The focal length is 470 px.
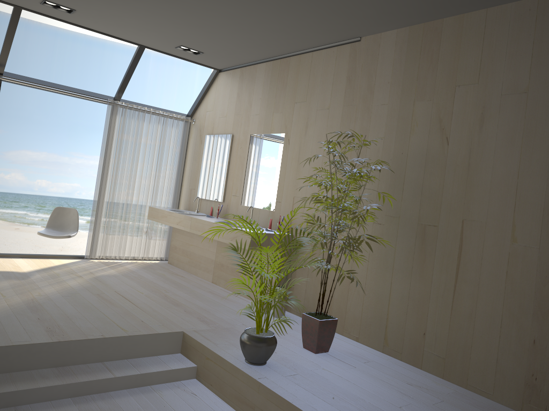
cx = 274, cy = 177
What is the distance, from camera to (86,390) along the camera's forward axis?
3.01 meters

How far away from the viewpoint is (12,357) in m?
2.98

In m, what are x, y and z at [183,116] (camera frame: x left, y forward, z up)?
(1.31, 6.81, 0.86)

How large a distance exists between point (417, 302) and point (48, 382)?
8.63 ft

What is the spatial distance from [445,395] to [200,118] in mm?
4821

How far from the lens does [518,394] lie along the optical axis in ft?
9.94

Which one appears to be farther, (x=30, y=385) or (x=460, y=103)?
(x=460, y=103)

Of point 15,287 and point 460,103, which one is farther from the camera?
point 15,287

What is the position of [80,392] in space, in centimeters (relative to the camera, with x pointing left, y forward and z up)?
(122, 299, -136)

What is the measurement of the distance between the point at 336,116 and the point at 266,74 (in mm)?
1375

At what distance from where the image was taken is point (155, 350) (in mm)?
3586

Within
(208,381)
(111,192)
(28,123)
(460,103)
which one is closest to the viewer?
(208,381)

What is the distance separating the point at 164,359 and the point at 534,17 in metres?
3.60

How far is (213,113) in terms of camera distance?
6.49 meters

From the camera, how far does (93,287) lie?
4751 mm

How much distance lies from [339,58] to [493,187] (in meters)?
2.06

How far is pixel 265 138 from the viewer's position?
5497 mm

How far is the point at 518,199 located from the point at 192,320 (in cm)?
272

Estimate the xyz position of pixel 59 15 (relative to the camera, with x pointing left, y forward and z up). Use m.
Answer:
(2.30, 5.09, 1.73)

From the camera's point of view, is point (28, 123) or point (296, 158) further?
point (28, 123)

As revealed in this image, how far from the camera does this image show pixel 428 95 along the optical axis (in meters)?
3.84

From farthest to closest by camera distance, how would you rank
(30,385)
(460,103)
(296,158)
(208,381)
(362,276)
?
(296,158) → (362,276) → (460,103) → (208,381) → (30,385)

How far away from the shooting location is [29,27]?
14721 mm
